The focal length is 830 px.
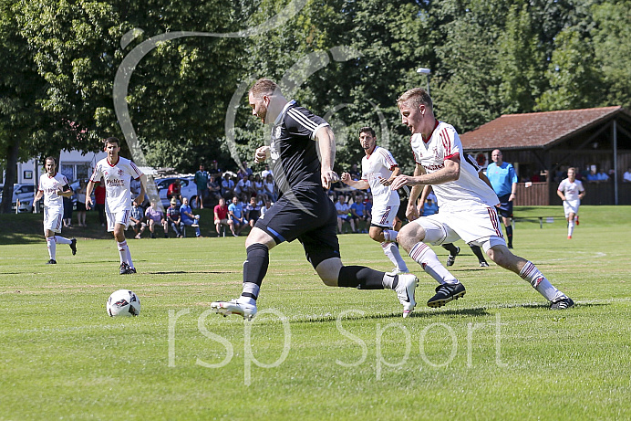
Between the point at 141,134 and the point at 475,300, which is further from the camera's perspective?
the point at 141,134

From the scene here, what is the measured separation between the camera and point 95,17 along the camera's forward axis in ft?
114

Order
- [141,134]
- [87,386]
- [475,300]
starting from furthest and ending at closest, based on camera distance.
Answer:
[141,134], [475,300], [87,386]

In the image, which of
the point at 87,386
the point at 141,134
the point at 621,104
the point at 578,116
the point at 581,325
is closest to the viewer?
the point at 87,386

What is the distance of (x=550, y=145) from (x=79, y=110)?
29.0m

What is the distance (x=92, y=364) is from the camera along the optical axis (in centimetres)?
507

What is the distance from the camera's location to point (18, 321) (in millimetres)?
7301

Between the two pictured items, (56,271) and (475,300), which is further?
(56,271)

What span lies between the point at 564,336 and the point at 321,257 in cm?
220

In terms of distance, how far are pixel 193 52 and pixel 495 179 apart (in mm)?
19566

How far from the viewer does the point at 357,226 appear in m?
36.5

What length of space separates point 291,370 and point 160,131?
31.8m

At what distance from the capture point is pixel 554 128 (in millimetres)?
52469

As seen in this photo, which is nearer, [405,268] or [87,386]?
[87,386]

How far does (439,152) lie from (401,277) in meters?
1.40

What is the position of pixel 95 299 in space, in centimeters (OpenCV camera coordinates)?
(-249, 100, 934)

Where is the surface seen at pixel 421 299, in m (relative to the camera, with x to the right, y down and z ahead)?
(1.17, 0.97, 9.08)

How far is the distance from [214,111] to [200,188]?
5.59 metres

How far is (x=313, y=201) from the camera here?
23.3 ft

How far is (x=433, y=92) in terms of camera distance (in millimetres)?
57000

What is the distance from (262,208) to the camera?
3453 cm

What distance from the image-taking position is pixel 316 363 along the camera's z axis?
5184mm

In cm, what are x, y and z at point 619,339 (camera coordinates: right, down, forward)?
(229, 97, 623)
